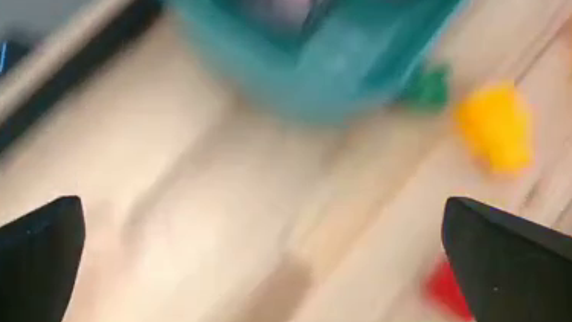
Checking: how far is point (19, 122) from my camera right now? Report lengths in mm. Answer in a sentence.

The distance from the camera to point (19, 122) is 338 millimeters.

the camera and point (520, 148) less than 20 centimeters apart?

No.

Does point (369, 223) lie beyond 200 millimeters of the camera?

Yes.

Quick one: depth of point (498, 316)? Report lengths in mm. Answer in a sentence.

Point (498, 316) has a depth from the camera of 96 millimeters.

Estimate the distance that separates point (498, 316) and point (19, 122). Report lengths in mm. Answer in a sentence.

The distance separating point (498, 316) and point (19, 122) is roughly 340 millimeters.

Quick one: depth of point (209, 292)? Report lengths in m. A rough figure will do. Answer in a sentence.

Point (209, 292) sits 0.34 meters from the camera.

